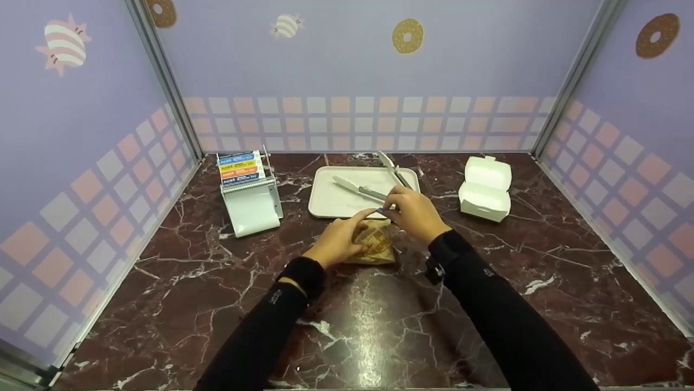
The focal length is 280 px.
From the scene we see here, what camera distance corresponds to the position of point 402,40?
2.652 ft

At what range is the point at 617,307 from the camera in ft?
1.873

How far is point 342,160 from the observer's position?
95.1 centimetres

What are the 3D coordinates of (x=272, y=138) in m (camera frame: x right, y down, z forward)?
(-0.270, -0.218, 0.993)

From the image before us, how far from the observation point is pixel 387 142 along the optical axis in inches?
39.92

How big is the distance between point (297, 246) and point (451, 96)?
67.0 centimetres

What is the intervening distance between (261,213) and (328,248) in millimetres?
250

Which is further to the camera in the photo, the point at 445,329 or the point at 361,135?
the point at 361,135

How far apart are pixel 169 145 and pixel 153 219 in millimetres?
233

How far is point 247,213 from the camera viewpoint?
68.7 centimetres

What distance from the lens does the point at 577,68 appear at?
0.829 meters

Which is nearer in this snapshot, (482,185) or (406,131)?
(482,185)

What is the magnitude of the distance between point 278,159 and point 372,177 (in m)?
0.338

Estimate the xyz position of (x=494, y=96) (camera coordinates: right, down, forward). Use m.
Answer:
(0.464, -0.334, 0.912)

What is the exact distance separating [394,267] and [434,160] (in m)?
0.465

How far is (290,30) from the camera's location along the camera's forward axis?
78.5cm

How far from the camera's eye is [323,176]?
86.1 cm

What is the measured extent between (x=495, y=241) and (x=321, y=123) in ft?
2.090

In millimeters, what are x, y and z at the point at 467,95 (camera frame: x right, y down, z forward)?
(376, -336, 905)

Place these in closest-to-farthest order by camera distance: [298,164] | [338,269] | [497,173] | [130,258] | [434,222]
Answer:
1. [434,222]
2. [338,269]
3. [130,258]
4. [497,173]
5. [298,164]

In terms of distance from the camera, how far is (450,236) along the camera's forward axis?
1.643 ft

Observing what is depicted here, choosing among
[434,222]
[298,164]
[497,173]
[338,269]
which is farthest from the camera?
[298,164]

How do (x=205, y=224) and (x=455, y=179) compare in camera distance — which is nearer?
(x=205, y=224)
